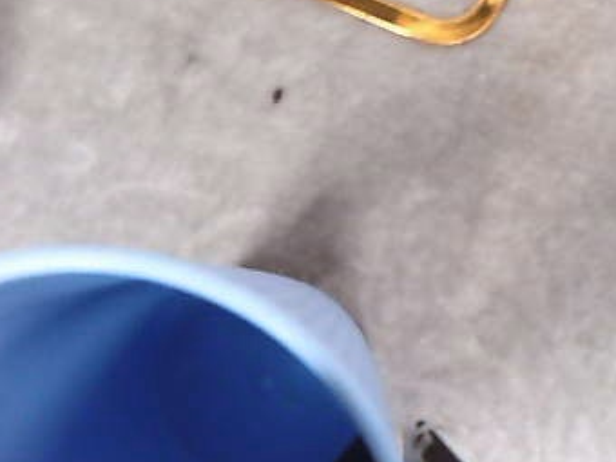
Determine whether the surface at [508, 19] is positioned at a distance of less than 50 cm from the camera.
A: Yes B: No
A: Yes
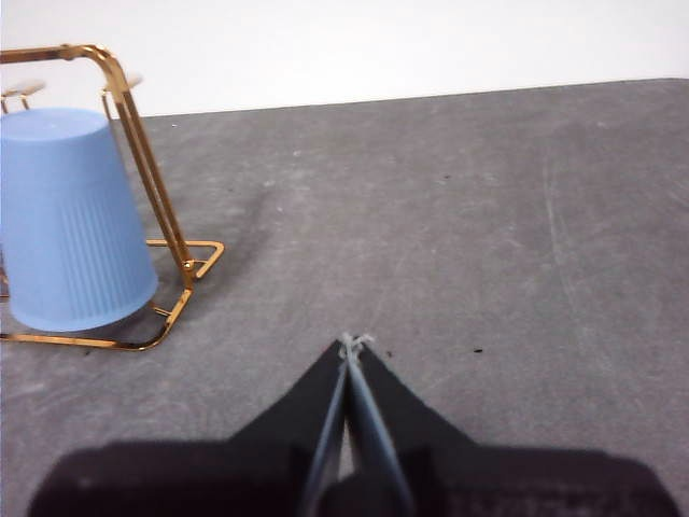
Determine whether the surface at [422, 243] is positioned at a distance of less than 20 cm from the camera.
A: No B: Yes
A: No
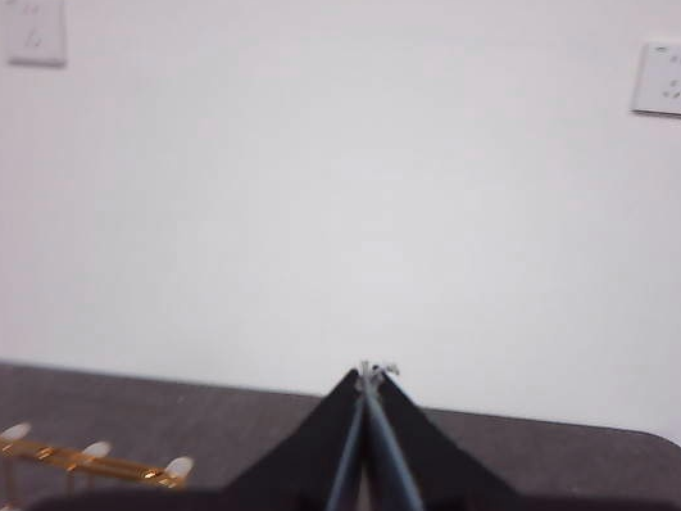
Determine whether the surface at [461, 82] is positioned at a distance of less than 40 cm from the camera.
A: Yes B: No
B: No
